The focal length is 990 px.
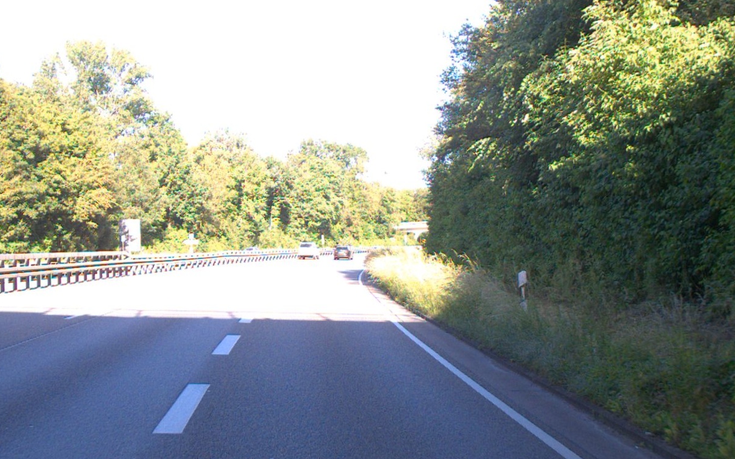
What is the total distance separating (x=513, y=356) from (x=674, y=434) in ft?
18.3

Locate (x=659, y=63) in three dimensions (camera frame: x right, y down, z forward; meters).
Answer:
(5.10, -2.78, 17.69)

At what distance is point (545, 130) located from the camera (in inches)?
962

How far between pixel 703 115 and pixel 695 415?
951 centimetres

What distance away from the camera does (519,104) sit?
2644 cm

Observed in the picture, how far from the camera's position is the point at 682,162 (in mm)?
15863

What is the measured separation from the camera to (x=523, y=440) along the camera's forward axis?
811 centimetres

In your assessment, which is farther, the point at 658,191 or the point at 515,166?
the point at 515,166

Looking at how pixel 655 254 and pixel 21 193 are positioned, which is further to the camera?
pixel 21 193

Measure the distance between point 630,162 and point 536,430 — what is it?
401 inches

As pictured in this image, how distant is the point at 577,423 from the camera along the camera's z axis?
9.05 m

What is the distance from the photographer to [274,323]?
19631 millimetres

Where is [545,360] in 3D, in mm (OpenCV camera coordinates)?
(2084, 1465, 11698)

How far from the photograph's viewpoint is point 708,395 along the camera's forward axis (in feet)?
27.0

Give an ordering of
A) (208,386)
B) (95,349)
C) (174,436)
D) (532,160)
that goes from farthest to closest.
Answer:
1. (532,160)
2. (95,349)
3. (208,386)
4. (174,436)

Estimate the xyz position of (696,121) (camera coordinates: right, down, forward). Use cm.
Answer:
(518, -163, 1597)

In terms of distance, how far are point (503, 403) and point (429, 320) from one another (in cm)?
1131

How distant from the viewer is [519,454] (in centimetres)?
754

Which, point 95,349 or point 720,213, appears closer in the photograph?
point 95,349

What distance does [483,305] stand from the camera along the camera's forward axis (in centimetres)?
1543

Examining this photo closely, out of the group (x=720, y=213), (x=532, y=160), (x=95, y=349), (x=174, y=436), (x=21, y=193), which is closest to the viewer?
(x=174, y=436)

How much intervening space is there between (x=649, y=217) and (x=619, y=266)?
6.80 feet

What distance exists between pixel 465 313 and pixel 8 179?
65505 mm
